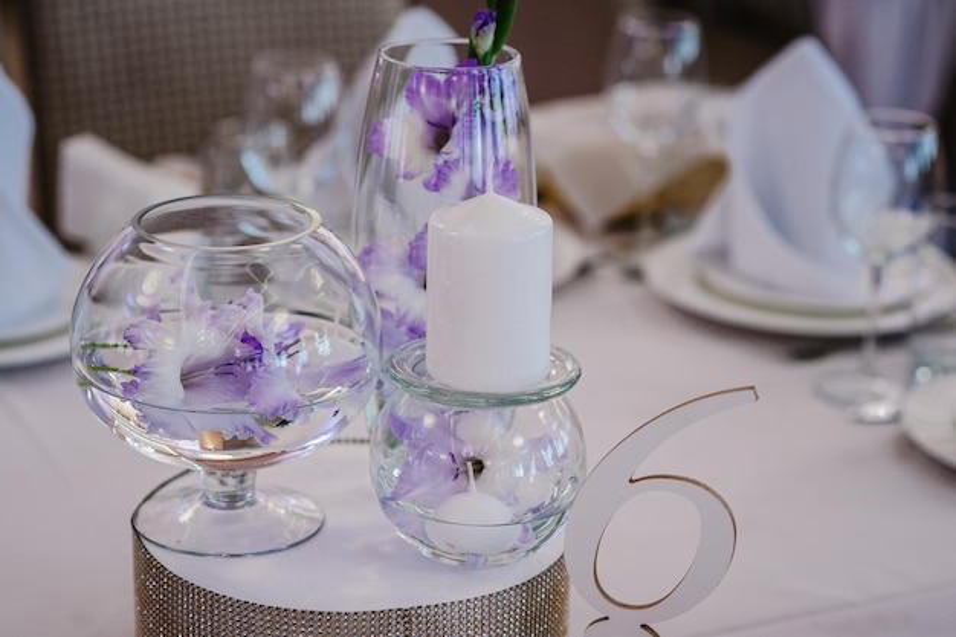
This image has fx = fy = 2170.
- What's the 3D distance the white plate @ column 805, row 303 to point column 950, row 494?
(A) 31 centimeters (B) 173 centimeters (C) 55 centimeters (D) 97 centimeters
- A
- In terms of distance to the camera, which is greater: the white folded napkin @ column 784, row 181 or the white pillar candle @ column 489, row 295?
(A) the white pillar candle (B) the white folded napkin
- B
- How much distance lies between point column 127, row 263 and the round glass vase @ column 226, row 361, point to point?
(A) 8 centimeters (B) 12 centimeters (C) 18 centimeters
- A
